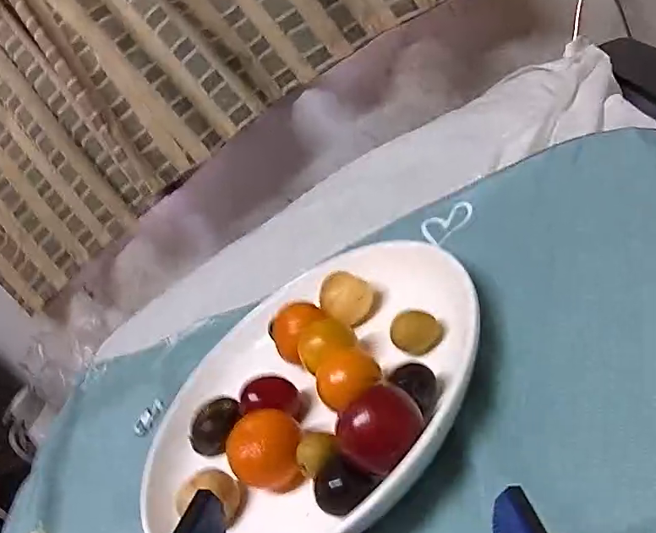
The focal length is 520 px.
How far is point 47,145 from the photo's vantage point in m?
1.030

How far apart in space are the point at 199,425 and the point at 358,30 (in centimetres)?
83.1

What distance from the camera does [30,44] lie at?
89.8cm

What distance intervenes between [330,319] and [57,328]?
1.345 m

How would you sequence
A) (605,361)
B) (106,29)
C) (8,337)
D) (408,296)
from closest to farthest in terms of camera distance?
(605,361) < (408,296) < (106,29) < (8,337)

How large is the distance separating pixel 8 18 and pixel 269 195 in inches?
29.63

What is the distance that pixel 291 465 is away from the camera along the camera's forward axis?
267mm

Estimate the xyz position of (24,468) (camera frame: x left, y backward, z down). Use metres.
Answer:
(1.045, -1.448, 0.624)

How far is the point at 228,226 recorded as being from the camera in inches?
49.04

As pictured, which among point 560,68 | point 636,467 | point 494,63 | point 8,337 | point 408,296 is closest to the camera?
point 636,467

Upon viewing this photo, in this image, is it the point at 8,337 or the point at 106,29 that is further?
the point at 8,337

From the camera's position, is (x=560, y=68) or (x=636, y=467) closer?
(x=636, y=467)

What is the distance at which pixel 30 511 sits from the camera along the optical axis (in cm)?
50.8

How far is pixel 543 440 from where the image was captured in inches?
7.58

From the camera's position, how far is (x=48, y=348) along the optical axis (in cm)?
128.0

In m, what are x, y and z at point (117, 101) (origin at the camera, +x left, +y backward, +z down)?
(0.424, -0.964, -0.350)

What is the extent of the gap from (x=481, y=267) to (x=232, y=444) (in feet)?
0.596

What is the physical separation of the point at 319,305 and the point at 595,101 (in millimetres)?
274

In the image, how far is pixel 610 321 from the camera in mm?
206

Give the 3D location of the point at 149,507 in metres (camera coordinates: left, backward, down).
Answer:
(0.122, -0.304, 0.154)

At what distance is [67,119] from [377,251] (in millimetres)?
913

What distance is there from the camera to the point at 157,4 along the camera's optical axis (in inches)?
34.51

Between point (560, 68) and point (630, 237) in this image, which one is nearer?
point (630, 237)
